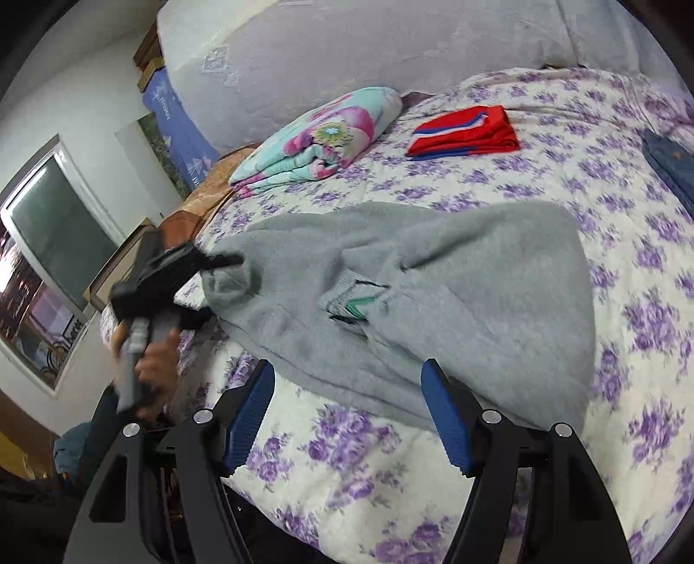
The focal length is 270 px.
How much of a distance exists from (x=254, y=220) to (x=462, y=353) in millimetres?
528

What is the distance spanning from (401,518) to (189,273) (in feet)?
0.946

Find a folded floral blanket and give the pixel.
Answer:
(316,143)

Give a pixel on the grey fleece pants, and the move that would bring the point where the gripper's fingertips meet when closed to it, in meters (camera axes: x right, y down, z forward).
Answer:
[433, 278], offset (0.060, -0.049, 0.055)

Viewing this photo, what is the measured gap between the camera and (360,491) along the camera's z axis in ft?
0.475

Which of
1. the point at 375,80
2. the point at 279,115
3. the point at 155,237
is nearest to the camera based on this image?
the point at 155,237

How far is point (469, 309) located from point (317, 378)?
0.139 m

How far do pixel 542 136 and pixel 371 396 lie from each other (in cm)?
56.0

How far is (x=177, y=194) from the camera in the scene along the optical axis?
4.810 ft

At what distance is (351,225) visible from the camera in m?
0.321

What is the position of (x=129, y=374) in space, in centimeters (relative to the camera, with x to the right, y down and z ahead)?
(-21.1, 7.6, 18.6)

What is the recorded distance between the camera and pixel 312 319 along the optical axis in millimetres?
261

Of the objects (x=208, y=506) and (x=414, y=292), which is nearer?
(x=208, y=506)

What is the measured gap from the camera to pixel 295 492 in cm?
16.1

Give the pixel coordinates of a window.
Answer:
(51,243)

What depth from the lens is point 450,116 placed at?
0.453m

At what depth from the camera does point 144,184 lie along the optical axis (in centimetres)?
123.8

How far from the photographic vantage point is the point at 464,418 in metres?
0.075

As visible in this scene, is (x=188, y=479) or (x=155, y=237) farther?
(x=155, y=237)

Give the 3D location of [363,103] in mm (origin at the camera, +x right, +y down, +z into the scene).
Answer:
(39, -506, 574)
